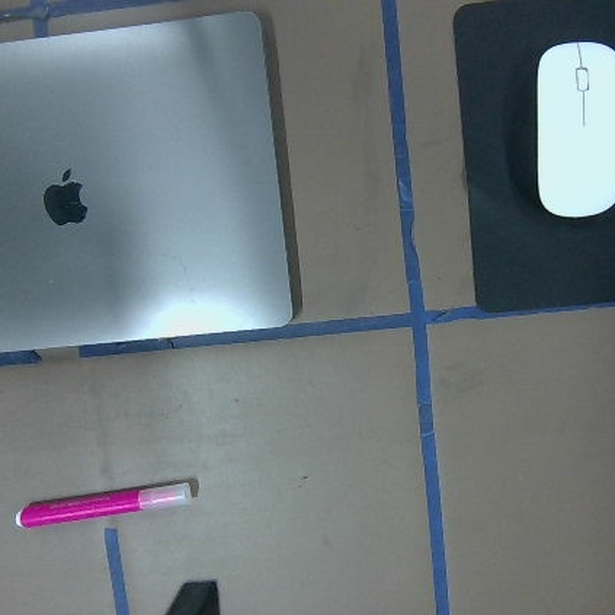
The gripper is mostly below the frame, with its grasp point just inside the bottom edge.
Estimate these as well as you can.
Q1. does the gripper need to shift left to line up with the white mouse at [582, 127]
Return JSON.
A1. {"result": false}

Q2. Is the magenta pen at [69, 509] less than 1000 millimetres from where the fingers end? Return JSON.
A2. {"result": true}

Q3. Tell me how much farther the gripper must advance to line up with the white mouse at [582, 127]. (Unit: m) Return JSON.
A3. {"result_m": 0.301}

